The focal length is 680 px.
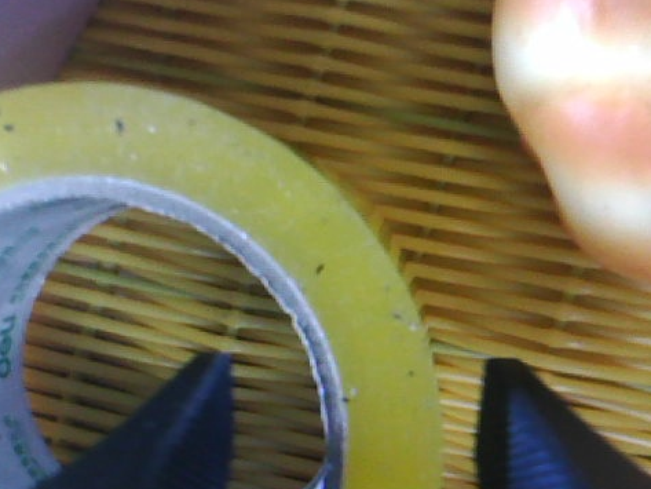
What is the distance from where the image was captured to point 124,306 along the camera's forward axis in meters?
0.161

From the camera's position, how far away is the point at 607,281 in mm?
142

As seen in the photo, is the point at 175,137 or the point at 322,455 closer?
the point at 175,137

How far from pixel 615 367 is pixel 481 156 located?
0.174 feet

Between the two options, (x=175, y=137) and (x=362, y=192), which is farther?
(x=362, y=192)

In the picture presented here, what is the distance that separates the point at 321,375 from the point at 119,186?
0.042 m

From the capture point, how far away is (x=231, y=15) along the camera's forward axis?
151mm

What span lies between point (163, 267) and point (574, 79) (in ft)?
0.321

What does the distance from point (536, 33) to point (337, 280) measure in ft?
0.182

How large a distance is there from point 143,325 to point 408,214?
6.7 centimetres

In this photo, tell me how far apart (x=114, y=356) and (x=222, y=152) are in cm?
8.0

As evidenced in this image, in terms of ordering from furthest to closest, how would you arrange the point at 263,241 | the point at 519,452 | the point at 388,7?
1. the point at 388,7
2. the point at 263,241
3. the point at 519,452

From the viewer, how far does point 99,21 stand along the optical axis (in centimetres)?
15.4

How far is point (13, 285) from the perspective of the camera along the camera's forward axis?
14.6 cm

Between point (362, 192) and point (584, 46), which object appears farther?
point (362, 192)

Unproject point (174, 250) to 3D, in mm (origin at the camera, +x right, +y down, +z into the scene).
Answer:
(-35, 1, 158)

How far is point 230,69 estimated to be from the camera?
15.2 centimetres

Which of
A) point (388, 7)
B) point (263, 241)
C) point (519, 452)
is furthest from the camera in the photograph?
point (388, 7)

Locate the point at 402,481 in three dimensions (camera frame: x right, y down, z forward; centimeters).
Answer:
(1.2, 3.6, 10.3)

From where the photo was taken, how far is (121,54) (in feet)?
0.508

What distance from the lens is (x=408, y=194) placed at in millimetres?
148

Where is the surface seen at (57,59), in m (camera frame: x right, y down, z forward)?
(-0.058, -0.040, 0.150)

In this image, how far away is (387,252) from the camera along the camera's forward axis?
10.4cm
